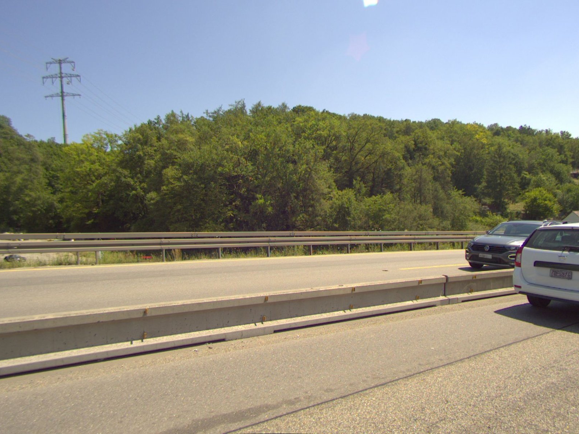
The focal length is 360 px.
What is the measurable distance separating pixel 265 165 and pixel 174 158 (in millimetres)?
19682

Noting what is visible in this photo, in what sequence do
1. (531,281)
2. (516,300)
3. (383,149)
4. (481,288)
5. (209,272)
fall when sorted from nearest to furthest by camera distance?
(531,281) < (516,300) < (481,288) < (209,272) < (383,149)

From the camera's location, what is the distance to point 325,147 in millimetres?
76717

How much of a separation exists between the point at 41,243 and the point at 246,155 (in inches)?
2456

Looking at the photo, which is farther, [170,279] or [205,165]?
[205,165]

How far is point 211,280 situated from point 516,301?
589 centimetres

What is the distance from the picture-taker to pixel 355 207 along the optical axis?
63.7 metres

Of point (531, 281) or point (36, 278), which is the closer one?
point (531, 281)

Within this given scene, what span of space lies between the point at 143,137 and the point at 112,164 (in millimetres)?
8786

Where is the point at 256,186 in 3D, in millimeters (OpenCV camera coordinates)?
(-5962, -5211, 63354)

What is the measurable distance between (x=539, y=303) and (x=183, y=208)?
63083 mm

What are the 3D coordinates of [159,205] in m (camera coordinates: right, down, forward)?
(-26.45, -2.22, 71.50)

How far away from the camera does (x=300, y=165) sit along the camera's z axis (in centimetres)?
6175

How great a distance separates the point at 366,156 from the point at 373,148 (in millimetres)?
2252

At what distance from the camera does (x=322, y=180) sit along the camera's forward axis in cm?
6397

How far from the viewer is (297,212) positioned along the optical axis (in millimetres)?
62934

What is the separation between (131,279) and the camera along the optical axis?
783 cm

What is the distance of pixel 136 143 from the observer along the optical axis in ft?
242

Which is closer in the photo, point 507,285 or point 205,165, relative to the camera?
point 507,285

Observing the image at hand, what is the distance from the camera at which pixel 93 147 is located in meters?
77.5

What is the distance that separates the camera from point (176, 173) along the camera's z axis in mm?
61847

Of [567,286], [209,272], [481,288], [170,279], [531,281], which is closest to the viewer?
[567,286]

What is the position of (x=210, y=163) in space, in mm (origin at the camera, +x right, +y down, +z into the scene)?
(-14177, -9142, 63139)
